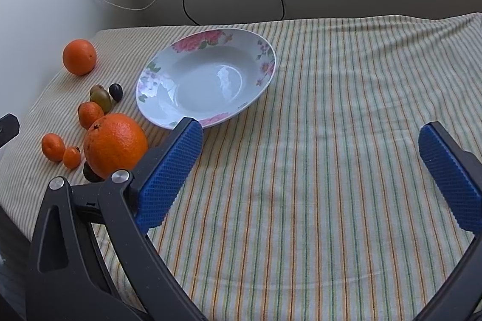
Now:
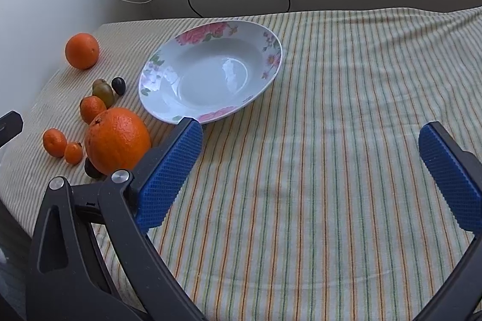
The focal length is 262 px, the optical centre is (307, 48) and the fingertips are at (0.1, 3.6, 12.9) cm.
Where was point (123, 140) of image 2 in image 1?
[121, 146]
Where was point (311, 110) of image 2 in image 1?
[303, 117]
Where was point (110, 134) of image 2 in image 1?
[109, 139]
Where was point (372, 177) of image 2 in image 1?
[363, 181]
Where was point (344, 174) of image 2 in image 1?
[335, 179]
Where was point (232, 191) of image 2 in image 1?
[227, 195]
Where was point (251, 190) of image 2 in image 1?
[246, 194]
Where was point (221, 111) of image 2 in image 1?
[216, 117]
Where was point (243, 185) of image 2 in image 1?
[238, 189]
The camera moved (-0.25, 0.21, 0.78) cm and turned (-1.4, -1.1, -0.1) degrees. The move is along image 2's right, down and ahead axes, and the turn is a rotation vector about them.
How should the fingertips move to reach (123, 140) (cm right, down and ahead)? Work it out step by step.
Match in image 1: (121, 146)
Lens distortion: too large to triangulate
Depth by eye ≈ 17.8 cm
Right of the camera ≈ -16.3 cm
Down from the camera ≈ 8.2 cm
Offset = (right, down, depth) - fingertips = (-16.3, 8.2, 17.8) - (0.1, 3.6, 12.9) = (-16.4, 4.6, 4.9) cm
Would the fingertips close on that exact spot? no
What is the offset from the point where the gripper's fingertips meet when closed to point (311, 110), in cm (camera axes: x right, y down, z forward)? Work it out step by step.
Match in image 1: (303, 117)
Lens distortion: small
Corrected for the turn = (303, 117) rotated by (1.4, 1.1, 0.1) degrees = (308, 110)
Shift in x = 308 - 311 = -3 px, too small to triangulate
Depth by eye ≈ 26.2 cm
Right of the camera = (x - centre x) * depth / focal length = (311 - 307) * 26.2 / 262 = 0.4 cm
Down from the camera = (y - centre y) * depth / focal length = (110 - 48) * 26.2 / 262 = 6.2 cm
Offset = (right, down, depth) - fingertips = (0.4, 6.2, 26.2) - (0.1, 3.6, 12.9) = (0.3, 2.6, 13.3) cm
Would the fingertips close on that exact spot? no
